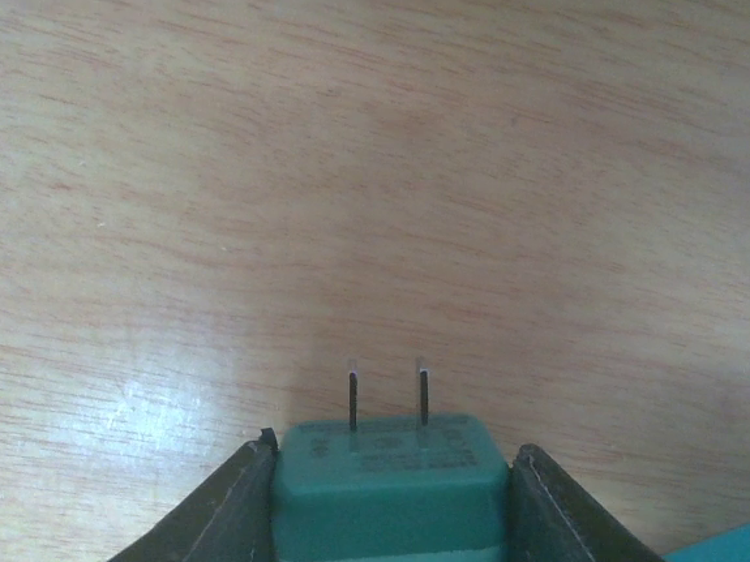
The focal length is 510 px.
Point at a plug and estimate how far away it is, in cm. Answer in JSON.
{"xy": [389, 506], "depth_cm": 8.2}
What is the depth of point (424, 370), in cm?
10.6
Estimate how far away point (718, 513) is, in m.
0.119
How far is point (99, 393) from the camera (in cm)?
10.2
